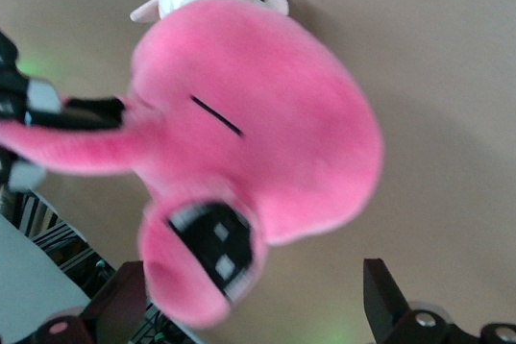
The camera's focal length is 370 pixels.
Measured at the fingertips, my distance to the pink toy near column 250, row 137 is 4.9 inches.
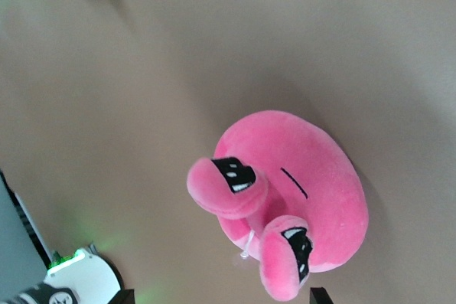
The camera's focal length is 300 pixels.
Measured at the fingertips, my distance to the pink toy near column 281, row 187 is 4.4 inches.
